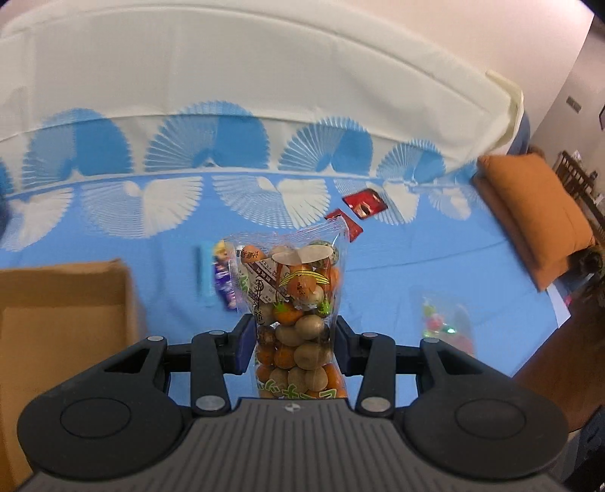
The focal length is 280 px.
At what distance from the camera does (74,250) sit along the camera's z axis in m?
0.400

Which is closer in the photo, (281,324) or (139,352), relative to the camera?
(139,352)

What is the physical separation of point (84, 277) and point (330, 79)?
586 mm

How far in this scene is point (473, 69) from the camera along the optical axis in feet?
1.990

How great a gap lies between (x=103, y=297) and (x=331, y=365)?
1.141ft

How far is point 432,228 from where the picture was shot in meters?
0.703

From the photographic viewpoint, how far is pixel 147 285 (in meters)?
0.413

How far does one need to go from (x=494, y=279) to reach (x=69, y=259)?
3.323ft

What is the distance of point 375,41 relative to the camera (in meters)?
0.486

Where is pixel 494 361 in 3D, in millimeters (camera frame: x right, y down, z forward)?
(454, 249, 488)

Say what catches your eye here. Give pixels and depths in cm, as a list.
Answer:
- open brown cardboard box (64,303): 30.8 cm
- orange pillow (529,216): 71.4 cm
- blue sheet (397,265): 58.5 cm

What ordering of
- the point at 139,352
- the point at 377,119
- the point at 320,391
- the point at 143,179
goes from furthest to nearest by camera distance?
the point at 377,119
the point at 143,179
the point at 320,391
the point at 139,352

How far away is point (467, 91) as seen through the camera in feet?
2.142

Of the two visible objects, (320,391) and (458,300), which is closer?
(320,391)

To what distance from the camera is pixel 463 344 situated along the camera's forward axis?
0.500 meters

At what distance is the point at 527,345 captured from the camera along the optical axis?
54.2cm

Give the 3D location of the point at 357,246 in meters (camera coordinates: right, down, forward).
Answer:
(0.131, -0.014, 0.589)

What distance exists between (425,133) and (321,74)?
0.380 meters
